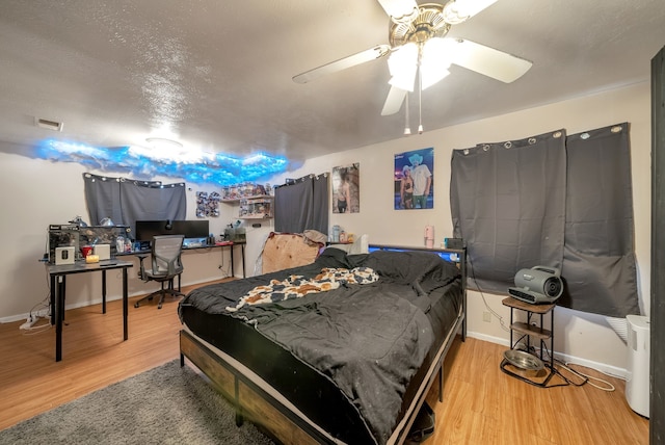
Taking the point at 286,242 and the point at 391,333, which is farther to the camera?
the point at 286,242

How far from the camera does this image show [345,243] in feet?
11.6

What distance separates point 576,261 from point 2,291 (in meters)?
6.58

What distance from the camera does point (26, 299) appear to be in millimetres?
3350

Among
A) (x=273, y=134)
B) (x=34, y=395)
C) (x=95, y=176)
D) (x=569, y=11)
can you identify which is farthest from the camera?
(x=95, y=176)

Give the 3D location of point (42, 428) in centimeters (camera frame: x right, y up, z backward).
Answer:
(-182, -130, -153)

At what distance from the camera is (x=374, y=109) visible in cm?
235

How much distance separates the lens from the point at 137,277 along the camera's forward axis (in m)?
4.26

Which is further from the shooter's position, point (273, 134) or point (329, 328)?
point (273, 134)

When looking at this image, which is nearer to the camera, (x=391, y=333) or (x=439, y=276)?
(x=391, y=333)

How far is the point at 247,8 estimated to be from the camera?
1238mm

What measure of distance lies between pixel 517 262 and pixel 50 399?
407cm

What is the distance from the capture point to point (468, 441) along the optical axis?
1.44 m

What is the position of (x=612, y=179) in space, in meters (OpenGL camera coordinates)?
(2.31, 0.35, -2.01)

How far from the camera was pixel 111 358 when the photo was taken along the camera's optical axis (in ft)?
7.69

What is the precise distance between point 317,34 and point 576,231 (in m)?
2.64

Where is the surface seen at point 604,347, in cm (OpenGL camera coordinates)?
(232, -107, -208)

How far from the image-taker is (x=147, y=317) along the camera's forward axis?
3.33 m

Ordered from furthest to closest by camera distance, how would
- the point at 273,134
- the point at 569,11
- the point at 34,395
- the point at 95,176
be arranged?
the point at 95,176, the point at 273,134, the point at 34,395, the point at 569,11

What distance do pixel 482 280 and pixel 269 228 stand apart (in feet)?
12.4

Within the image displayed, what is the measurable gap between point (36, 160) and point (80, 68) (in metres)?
2.98

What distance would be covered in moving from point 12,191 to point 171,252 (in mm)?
2023

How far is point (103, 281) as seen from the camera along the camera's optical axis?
3.41m
